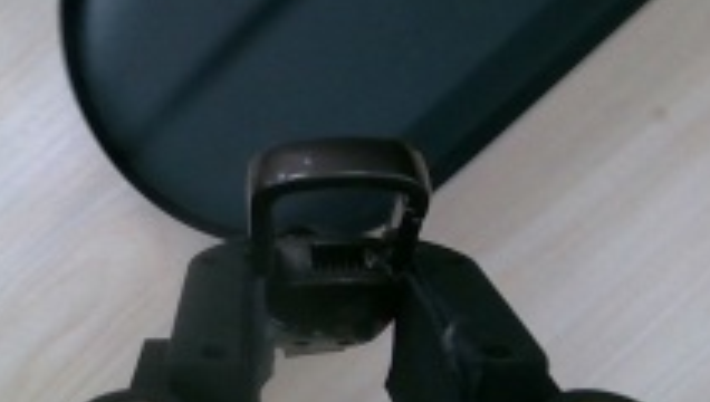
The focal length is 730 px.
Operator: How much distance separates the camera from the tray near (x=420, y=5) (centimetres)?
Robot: 28.0 centimetres.
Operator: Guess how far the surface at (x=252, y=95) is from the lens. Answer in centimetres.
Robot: 27.1 centimetres.
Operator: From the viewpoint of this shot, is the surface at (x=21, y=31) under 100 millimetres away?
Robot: No.
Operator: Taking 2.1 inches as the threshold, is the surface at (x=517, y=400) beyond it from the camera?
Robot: Yes.
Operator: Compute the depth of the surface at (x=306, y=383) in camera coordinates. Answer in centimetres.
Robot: 28.5 centimetres.
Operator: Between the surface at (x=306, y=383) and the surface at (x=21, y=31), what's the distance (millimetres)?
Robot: 171 millimetres.
